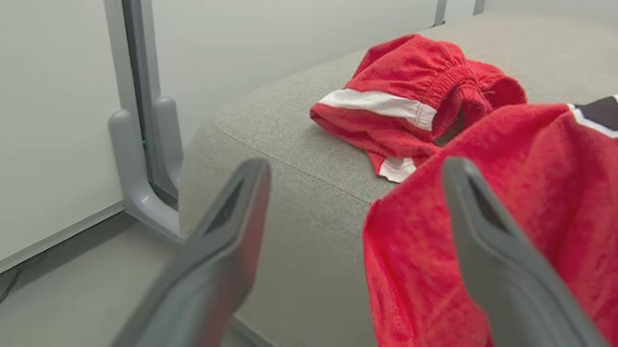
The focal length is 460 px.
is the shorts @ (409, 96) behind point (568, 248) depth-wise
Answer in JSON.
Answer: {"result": true}
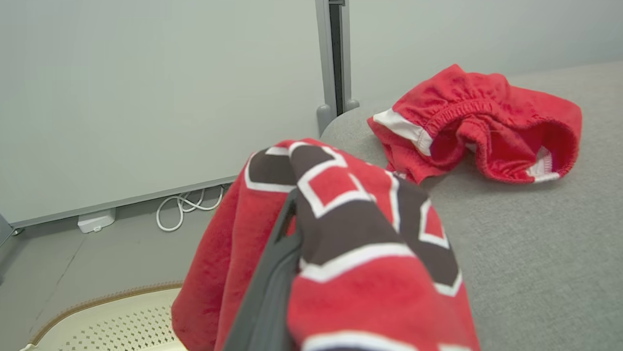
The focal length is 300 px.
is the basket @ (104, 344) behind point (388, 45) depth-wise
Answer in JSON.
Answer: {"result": false}
